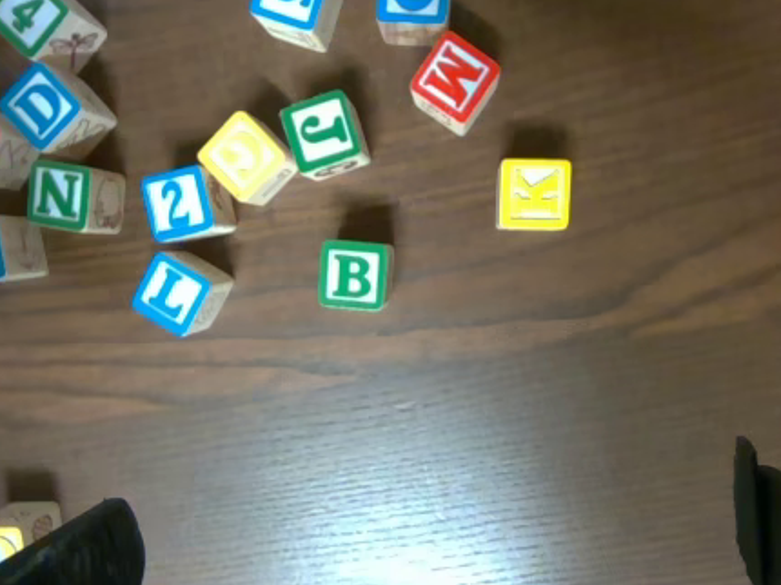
Would the right arm have the shorter reach to the yellow cube at (533, 178), if arms stood at the photo's left and right edges?

Yes

If this picture were projected onto a screen, which side would the yellow cube at (533, 178) be on for the audience in front: right or left?

Right

